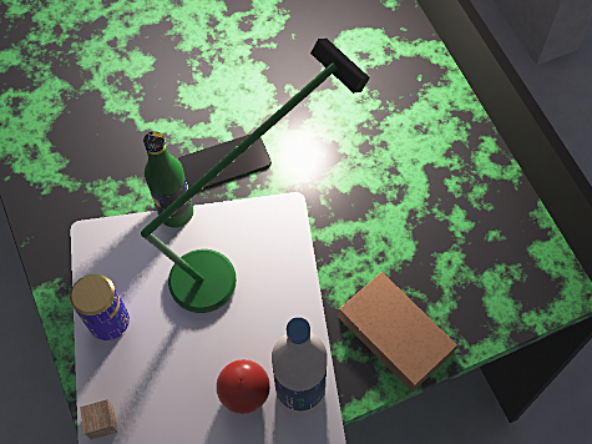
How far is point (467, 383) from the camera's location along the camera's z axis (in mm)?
2140

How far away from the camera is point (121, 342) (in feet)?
4.524

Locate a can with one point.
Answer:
(100,307)

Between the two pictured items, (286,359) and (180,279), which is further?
(180,279)

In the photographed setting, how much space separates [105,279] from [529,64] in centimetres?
170.9

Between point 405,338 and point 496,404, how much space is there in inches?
34.99

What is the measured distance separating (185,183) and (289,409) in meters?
0.392

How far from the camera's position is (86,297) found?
128.3 centimetres

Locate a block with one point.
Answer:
(99,419)

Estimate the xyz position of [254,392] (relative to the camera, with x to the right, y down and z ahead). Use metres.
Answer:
(-0.061, 0.251, 1.270)

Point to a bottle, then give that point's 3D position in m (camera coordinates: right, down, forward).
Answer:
[299,369], at (0.005, 0.195, 1.135)

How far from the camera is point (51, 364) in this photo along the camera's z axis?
2.181m

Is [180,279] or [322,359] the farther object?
[180,279]

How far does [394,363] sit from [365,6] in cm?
73.0

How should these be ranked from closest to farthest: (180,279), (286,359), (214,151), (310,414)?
(286,359) → (310,414) → (180,279) → (214,151)

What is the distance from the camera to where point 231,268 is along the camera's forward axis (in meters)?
1.413

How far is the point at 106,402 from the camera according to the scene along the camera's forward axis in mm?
1294

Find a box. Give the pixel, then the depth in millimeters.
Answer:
(396,331), 1341 millimeters

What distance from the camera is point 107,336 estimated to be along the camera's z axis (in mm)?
1359

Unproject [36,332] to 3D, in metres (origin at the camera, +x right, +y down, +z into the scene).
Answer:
(-0.659, 0.281, 2.220)

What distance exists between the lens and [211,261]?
1.419 metres
